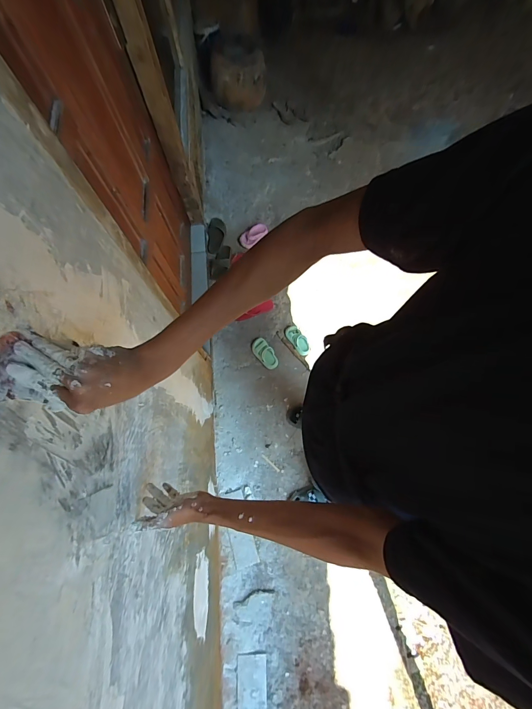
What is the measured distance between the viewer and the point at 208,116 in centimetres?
211.3

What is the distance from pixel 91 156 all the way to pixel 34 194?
0.460 meters

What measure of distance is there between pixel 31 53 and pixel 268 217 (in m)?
1.407

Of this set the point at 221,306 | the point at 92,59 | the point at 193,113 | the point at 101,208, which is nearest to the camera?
the point at 221,306

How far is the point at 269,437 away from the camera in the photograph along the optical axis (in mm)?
1503

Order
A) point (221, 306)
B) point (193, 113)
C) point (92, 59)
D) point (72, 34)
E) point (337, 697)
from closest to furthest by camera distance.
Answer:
point (221, 306)
point (72, 34)
point (92, 59)
point (337, 697)
point (193, 113)

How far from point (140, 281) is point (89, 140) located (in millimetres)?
359

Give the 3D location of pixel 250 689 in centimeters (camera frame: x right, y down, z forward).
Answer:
(-5.9, 128.7, 121.0)

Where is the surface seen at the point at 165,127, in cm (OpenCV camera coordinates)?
(-39.6, -89.6, 123.9)

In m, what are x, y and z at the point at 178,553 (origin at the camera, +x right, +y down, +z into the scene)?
(-0.229, 0.521, 0.823)

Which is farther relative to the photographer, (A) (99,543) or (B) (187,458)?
(B) (187,458)

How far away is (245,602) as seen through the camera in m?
1.281

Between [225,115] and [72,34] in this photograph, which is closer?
[72,34]

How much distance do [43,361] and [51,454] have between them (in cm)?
12.6

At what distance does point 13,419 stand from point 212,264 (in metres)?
1.476

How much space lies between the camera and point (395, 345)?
41.0cm

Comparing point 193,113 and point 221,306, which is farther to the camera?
point 193,113

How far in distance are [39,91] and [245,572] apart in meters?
1.649

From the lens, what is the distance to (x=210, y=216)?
1.844m

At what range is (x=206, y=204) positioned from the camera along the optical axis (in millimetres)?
1861

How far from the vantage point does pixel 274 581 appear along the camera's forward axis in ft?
4.397

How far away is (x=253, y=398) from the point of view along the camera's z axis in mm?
1543

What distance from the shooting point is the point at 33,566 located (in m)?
0.343
